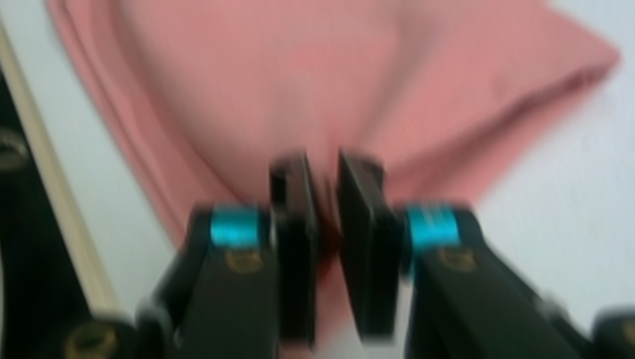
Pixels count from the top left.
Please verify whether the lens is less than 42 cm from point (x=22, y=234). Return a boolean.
True
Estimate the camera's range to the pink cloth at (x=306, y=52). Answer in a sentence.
The pink cloth at (x=306, y=52) sits about 17.3 cm away.
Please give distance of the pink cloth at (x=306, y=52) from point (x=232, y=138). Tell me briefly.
Around 5.9 cm, point to point.
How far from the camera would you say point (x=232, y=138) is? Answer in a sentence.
I'd say 13.2 cm.
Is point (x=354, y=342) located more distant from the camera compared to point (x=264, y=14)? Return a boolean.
False
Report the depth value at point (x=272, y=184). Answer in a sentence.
I'd say 10.1 cm.
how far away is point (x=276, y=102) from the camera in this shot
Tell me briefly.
Looks like 14.8 cm.
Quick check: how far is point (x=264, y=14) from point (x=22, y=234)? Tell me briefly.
15.2 cm or so.
